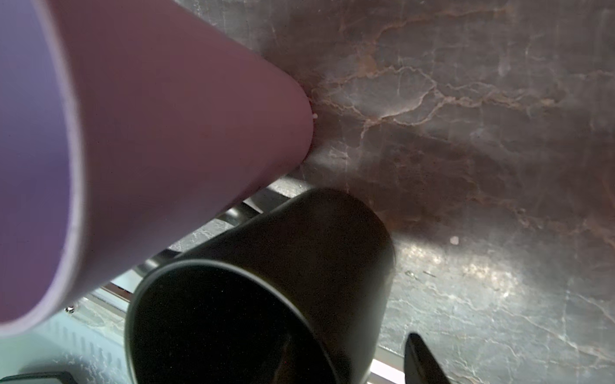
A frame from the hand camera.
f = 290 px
Q: what is distance of the spot at pixel column 407, row 40 to the camera
a. 4.6 cm
b. 14.2 cm
c. 2.6 cm
d. 8.1 cm
A: b.
Q: What's farther from the viewpoint: the spot at pixel column 459, row 176 or the spot at pixel column 58, row 362?
a. the spot at pixel column 459, row 176
b. the spot at pixel column 58, row 362
A: b.
Q: How far from the spot at pixel column 459, row 176 is the spot at pixel column 34, row 123?
a. 11.0 cm
b. 17.4 cm
A: b.
